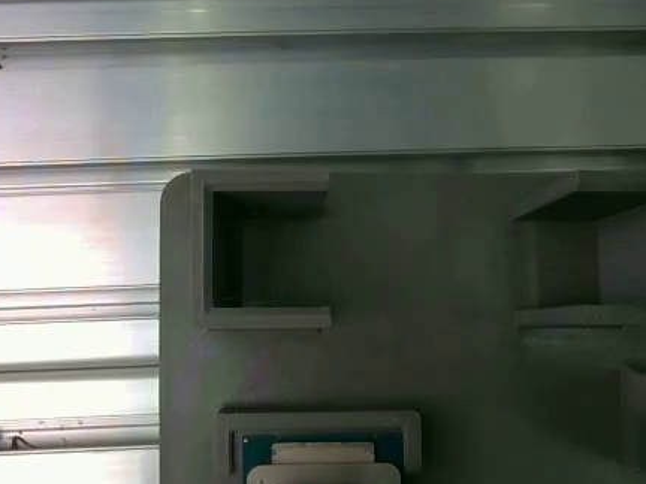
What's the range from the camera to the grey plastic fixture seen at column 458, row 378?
17.9cm

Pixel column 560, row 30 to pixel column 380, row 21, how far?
5.9cm

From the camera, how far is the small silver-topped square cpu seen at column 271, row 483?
15.4cm

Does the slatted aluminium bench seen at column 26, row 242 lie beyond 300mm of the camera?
no

